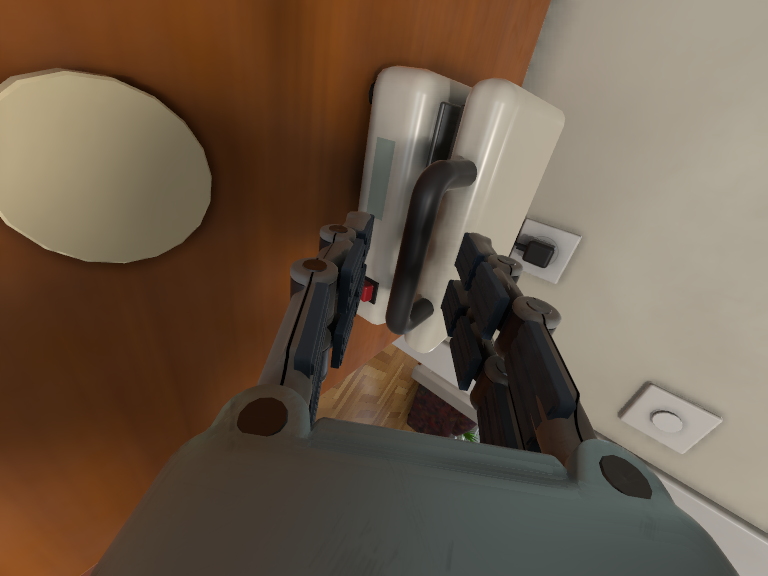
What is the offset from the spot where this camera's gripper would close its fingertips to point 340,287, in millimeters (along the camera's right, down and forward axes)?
(-28, 3, -45)

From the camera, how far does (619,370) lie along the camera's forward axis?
1.576 feet

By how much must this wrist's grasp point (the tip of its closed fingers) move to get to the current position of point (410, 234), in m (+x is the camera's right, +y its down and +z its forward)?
(0.001, -0.026, 0.015)

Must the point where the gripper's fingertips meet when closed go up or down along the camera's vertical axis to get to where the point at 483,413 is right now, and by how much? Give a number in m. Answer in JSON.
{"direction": "down", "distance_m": 0.047}

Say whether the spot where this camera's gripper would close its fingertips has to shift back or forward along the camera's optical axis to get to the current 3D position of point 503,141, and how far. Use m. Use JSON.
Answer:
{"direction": "forward", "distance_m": 0.025}

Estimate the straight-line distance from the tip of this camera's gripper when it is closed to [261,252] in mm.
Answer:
112

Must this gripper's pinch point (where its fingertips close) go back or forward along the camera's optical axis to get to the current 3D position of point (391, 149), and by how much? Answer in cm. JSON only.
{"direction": "forward", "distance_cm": 5.6}

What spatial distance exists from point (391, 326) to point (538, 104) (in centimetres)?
17.1

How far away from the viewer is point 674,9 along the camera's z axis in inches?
13.18

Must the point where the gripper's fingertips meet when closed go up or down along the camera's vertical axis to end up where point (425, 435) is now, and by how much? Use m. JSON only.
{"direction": "down", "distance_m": 0.030}

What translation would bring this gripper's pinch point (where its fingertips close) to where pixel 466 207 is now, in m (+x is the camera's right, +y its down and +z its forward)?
(0.039, -0.048, 0.042)

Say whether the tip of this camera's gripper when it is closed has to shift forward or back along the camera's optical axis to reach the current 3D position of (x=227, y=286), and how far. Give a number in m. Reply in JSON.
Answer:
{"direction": "forward", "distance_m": 0.046}

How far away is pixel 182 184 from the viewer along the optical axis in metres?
0.14

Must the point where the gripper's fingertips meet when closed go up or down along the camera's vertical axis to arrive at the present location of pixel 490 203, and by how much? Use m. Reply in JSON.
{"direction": "up", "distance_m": 0.054}

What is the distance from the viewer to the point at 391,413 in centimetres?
347.4

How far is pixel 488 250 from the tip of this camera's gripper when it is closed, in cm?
3.9

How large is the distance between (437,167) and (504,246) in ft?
0.55

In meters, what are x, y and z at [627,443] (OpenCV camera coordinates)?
(0.408, 0.260, 0.507)

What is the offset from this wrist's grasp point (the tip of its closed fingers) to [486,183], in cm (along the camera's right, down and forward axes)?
(4.9, -6.1, 3.5)

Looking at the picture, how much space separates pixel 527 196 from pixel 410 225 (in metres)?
0.17
